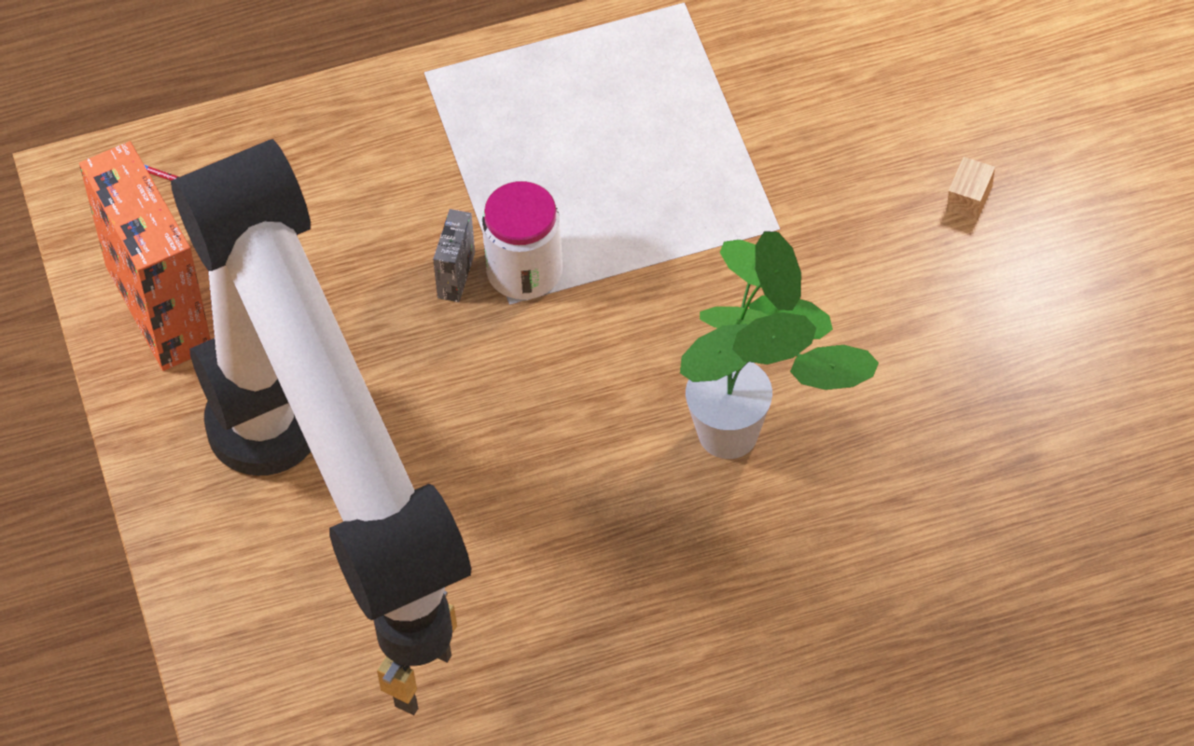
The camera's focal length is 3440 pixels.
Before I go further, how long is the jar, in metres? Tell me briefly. I'd put the jar at 0.14 metres.
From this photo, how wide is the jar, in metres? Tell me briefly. Best guess: 0.08 metres.
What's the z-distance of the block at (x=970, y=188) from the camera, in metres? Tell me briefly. Depth: 3.97 metres.
